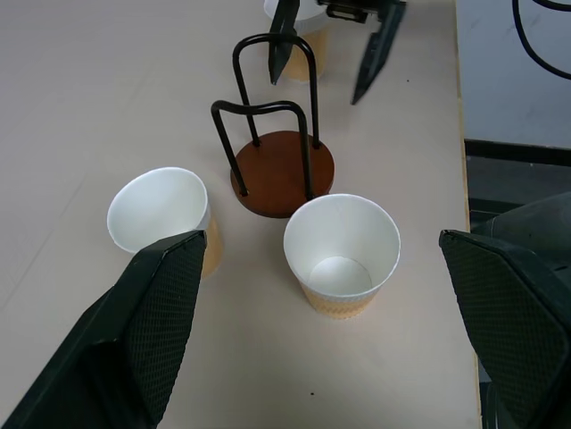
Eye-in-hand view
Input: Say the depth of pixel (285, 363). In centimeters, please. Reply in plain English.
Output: Relative to the camera, pixel (285, 363) sits at a depth of 27.5 cm.
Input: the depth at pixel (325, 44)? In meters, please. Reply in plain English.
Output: In this image, the depth of pixel (325, 44) is roughly 0.398 m.
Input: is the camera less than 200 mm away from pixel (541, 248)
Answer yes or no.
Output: No.
